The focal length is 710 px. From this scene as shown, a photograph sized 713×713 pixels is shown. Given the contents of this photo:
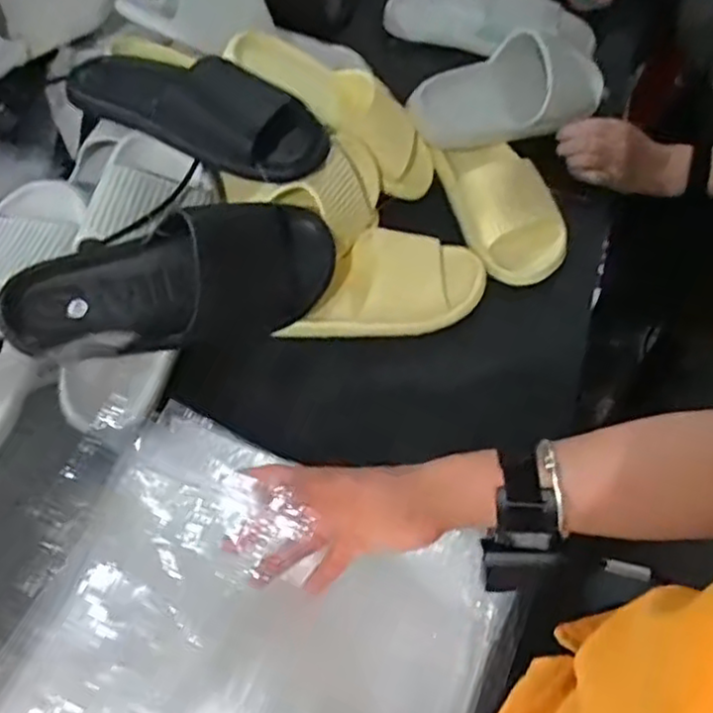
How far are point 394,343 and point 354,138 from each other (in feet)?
0.71

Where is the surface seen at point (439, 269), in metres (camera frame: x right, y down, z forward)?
(0.084, -0.087, 0.708)

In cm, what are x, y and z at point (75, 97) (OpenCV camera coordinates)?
(-28.1, -26.0, 71.8)

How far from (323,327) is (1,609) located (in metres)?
0.38

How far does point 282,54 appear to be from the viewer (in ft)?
2.58

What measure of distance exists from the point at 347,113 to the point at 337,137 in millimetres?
69

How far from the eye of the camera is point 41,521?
2.165 feet

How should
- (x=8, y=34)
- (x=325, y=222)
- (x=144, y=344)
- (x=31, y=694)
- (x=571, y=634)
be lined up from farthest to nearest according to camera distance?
(x=8, y=34) > (x=325, y=222) > (x=144, y=344) > (x=31, y=694) > (x=571, y=634)

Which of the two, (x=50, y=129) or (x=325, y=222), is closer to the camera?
(x=325, y=222)

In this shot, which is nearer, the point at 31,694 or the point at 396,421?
the point at 31,694

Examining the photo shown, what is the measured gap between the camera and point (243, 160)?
661mm

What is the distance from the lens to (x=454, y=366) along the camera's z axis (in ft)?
2.29

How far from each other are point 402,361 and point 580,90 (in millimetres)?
435

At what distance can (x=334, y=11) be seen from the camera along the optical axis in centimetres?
105.4

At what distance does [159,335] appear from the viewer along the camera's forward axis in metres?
0.61

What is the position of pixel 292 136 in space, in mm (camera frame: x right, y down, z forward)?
(-60, -208, 669)

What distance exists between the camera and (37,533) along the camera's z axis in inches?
25.80

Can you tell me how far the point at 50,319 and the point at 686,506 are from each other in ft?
1.64

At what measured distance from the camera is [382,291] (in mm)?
707

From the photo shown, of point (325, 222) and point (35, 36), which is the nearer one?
point (325, 222)

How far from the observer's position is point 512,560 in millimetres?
438

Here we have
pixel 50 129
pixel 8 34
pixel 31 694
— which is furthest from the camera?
pixel 8 34

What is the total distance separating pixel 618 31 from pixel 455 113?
340 mm
